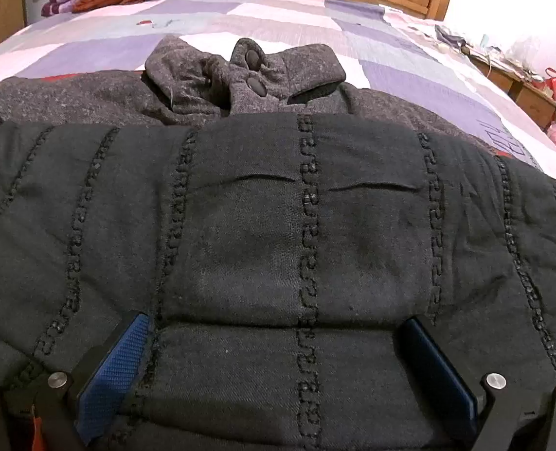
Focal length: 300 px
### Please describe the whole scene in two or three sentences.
A dark, quilted piece of fabric with braided-looking seams fills most of the view, with two gripper fingers pressed into its lower part. Behind it is a grey fabric garment with what look like buttons, lying on a patchwork-patterned sheet in purple, pink and white. Wooden furniture and some small clutter can be seen at the back.

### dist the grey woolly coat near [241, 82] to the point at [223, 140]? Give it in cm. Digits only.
6.6

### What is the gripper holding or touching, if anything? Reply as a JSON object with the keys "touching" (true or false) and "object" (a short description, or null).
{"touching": true, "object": "dark quilted fabric with stitched seams"}

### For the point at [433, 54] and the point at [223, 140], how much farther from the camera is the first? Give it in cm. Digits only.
60.5

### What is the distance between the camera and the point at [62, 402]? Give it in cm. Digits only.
4.8

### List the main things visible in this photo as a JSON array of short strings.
["dark quilted fabric", "grey garment", "patchwork-patterned sheet", "wooden furniture", "small clutter in the background", "two gripper fingers"]

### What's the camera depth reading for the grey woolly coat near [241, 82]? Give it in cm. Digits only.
16.6

